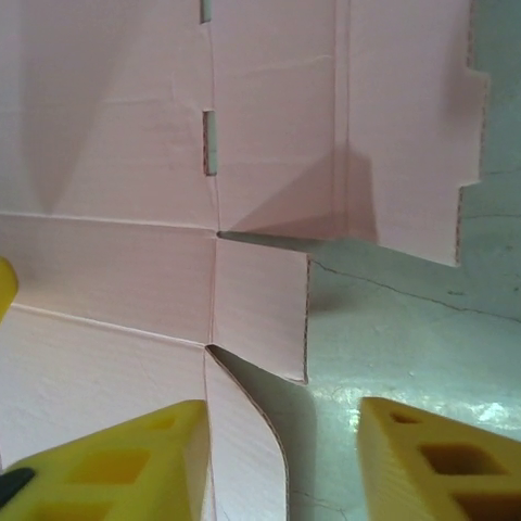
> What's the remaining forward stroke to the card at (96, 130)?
Roughly 9 cm.
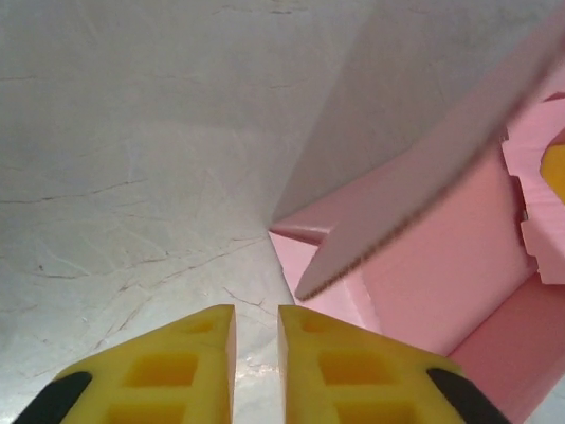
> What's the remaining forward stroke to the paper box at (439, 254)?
Roughly 8 cm.
